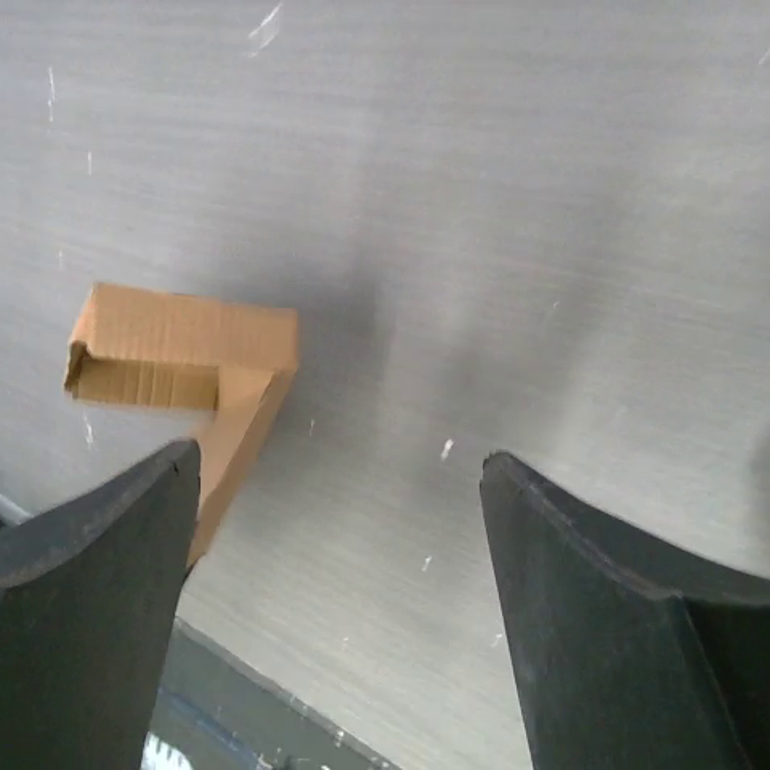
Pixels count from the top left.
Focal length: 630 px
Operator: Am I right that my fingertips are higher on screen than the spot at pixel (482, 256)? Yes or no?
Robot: No.
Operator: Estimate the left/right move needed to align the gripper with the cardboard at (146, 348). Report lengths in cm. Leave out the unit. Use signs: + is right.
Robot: -7.4
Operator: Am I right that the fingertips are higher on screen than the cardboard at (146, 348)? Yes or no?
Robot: No.
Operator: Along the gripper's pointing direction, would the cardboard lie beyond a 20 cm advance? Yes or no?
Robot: No.
